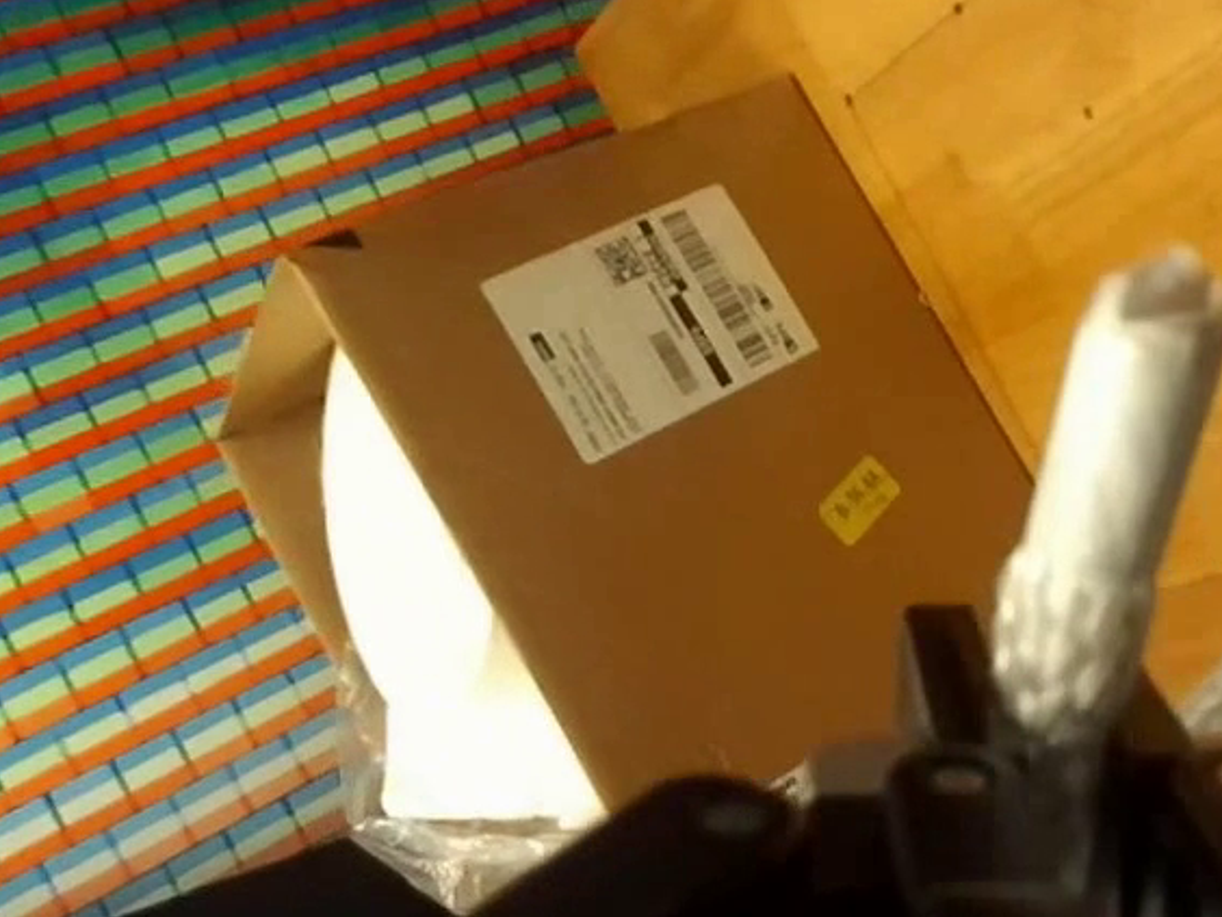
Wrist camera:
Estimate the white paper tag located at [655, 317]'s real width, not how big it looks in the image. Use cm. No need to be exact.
10 centimetres
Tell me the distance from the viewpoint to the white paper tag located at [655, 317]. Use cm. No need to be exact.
79 centimetres
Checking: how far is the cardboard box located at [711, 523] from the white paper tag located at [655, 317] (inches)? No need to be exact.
4 inches
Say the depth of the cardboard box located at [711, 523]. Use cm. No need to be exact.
76 centimetres
